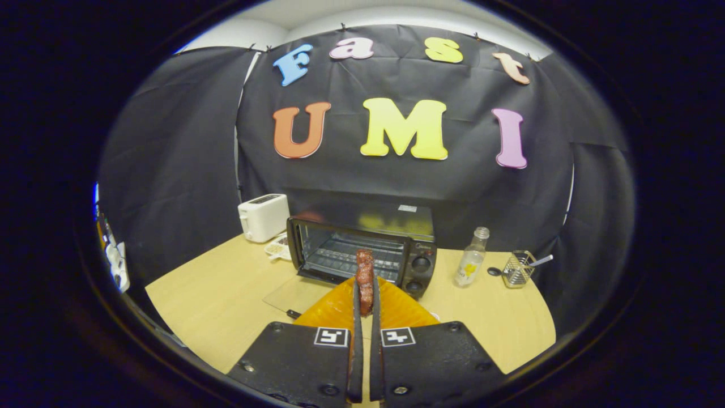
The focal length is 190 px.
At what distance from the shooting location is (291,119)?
76.8 centimetres

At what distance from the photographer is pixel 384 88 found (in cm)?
65.7

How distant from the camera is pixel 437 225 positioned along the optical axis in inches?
29.42

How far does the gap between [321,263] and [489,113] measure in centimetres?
94.3

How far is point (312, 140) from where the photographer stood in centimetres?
77.8

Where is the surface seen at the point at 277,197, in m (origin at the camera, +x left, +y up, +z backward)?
(0.397, 0.054, -0.769)

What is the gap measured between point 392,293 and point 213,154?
994mm

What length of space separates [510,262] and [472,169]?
44.2 centimetres

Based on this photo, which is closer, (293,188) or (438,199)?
(438,199)

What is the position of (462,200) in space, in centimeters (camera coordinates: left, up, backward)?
(-41.4, 3.6, -69.0)

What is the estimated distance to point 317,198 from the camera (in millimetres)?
858

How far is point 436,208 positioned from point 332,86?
2.641ft

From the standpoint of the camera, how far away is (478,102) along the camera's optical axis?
55.4cm

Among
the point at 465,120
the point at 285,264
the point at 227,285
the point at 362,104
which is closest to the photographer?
the point at 227,285

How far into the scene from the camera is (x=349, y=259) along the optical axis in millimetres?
524

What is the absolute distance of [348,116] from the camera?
0.721 m

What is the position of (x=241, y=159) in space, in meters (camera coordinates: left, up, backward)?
(0.752, 0.337, -0.899)

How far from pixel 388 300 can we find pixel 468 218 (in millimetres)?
739

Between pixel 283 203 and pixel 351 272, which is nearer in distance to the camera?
pixel 351 272

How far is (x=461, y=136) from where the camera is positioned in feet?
2.060

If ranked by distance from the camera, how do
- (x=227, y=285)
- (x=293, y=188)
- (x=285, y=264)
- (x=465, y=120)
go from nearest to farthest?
(x=227, y=285) < (x=285, y=264) < (x=465, y=120) < (x=293, y=188)

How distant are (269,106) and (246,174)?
0.482 meters

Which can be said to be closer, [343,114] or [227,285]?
[227,285]
